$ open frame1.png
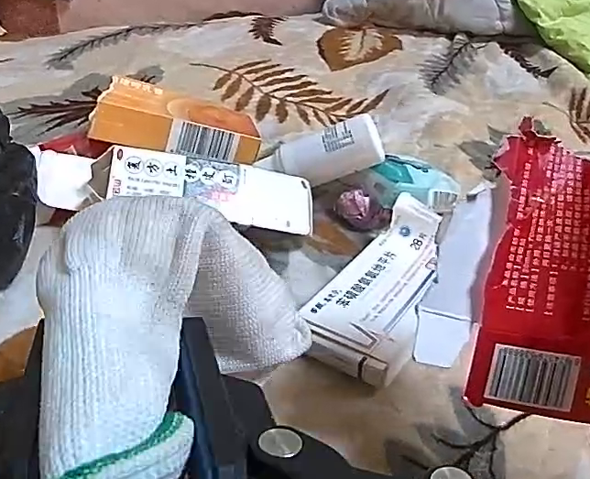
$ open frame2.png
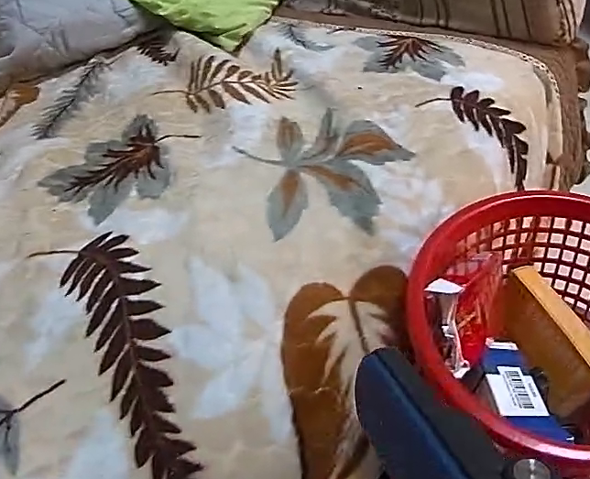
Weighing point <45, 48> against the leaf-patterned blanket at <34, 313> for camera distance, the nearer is the leaf-patterned blanket at <34, 313>.
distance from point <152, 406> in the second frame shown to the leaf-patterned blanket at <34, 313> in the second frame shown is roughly 4.6 inches
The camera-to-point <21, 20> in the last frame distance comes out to 25.6 inches.
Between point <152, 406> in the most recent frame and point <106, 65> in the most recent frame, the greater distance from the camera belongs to point <106, 65> in the most recent frame.
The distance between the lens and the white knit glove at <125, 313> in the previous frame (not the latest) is 3.7 inches.
